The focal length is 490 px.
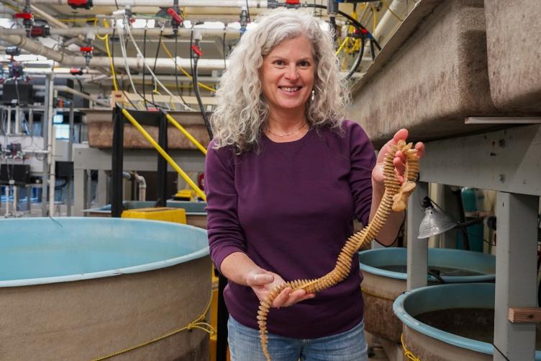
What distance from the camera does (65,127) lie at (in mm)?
8758

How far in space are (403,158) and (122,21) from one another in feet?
10.3

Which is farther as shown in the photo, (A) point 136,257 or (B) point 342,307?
(A) point 136,257

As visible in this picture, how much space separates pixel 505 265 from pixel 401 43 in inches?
21.6

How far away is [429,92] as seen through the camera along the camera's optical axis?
0.96m

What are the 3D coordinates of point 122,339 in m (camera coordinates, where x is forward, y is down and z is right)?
(1.34, 0.43, -0.41)

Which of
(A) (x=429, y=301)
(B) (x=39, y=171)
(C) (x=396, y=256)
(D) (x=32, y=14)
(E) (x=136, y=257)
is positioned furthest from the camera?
(B) (x=39, y=171)

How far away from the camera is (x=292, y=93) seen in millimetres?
936

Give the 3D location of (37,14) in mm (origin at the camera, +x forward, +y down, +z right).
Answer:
(4348, -1467, -2069)

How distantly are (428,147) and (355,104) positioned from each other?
0.49 meters

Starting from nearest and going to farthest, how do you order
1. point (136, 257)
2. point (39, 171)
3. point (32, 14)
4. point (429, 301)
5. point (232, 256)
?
point (232, 256), point (429, 301), point (136, 257), point (32, 14), point (39, 171)

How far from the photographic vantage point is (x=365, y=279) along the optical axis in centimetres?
219

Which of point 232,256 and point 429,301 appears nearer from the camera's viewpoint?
point 232,256

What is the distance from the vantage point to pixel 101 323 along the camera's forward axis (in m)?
1.30

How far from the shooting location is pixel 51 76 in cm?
514

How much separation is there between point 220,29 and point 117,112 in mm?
1340

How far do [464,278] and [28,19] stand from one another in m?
3.61

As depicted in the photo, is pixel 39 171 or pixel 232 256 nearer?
pixel 232 256

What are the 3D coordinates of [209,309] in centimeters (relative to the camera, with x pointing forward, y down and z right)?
(174, 46, -22)

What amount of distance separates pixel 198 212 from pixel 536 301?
2.99m

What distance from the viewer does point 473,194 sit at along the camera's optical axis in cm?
323

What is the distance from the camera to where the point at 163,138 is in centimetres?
289

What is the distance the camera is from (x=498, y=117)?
0.84 meters
